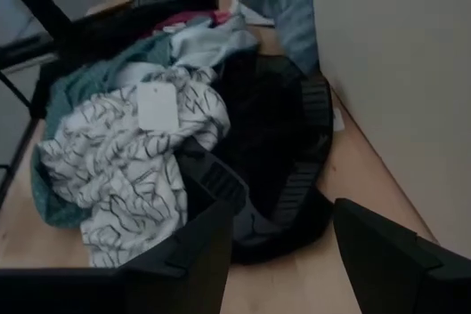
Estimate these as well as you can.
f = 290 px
**Question:** Would the tool's pointing direction hit within 30 mm of the black garment at [280, 133]?
**Answer:** yes

**Question:** How far forward along the approach axis does the black garment at [280, 133] sit relative to the gripper's fingertips?
**Answer:** 155 mm

